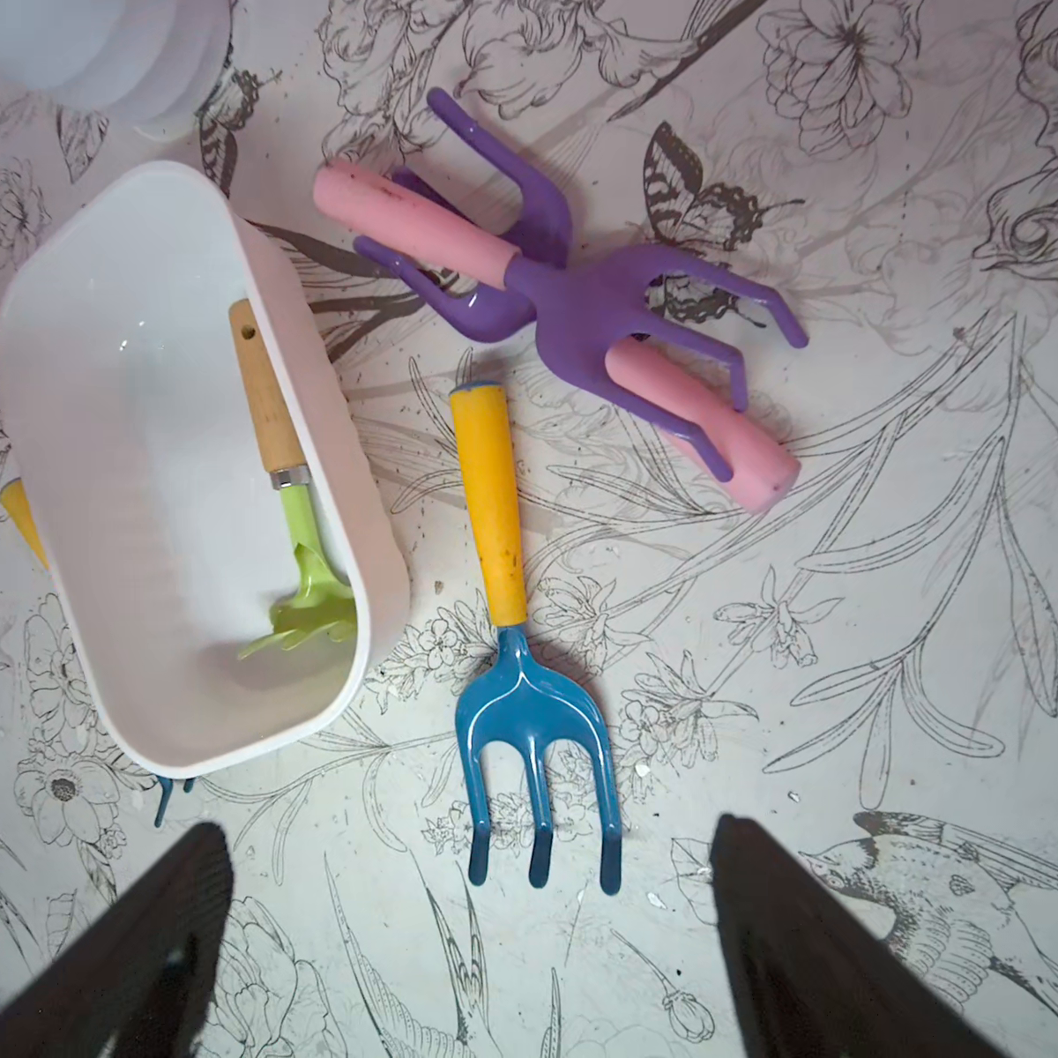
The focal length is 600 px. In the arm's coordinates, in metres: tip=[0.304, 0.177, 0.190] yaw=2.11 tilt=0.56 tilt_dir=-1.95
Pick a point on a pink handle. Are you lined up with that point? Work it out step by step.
Pink handle: pixel (383, 211)
Where the gripper would land: (620, 629)
Error right in the picture ≈ -0.097 m
Error up in the picture ≈ 0.170 m
Picture right, in the arm's axes = (cos(yaw), sin(yaw)) = (cos(2.11), sin(2.11)) = (-0.513, 0.858)
Picture up, in the arm's axes = (-sin(yaw), cos(yaw)) = (-0.858, -0.513)
Move = error right · picture right + error up · picture up = -0.097 · (-0.513, 0.858) + 0.170 · (-0.858, -0.513) = (-0.096, -0.170) m
Target = tip + move = (0.304, 0.177) + (-0.096, -0.170) = (0.208, 0.007) m
Length of the move = √((-0.096)² + (-0.170)²) = 0.195 m
Lined up (within 0.02 m)? 0.195 ≥ 0.02, so no
